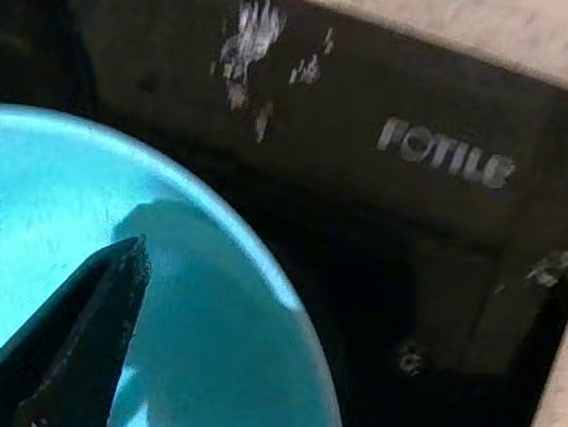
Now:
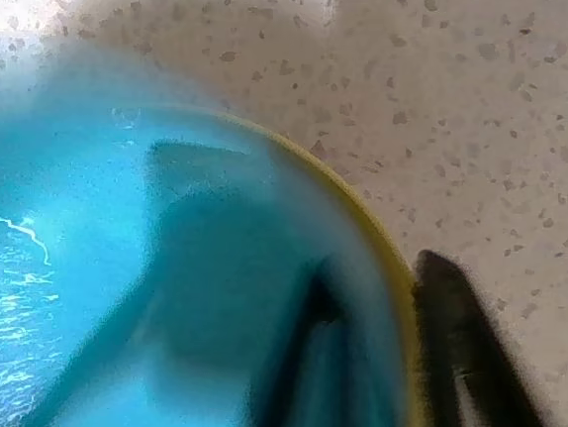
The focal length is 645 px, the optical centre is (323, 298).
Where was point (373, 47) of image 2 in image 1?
out of view
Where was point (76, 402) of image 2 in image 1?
out of view
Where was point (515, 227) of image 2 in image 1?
out of view
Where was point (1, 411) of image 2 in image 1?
out of view
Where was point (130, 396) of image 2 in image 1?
out of view
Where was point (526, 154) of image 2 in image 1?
out of view
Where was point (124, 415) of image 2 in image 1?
out of view
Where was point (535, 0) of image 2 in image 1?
out of view
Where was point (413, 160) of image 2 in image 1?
out of view
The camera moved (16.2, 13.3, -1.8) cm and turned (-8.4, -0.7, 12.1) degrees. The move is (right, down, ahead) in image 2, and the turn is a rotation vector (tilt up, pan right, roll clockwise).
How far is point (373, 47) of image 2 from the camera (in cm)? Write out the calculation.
In image 1: out of view, so can't triangulate
Depth ≈ 18.6 cm
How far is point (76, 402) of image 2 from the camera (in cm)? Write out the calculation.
In image 1: out of view, so can't triangulate
Depth ≈ 18.0 cm
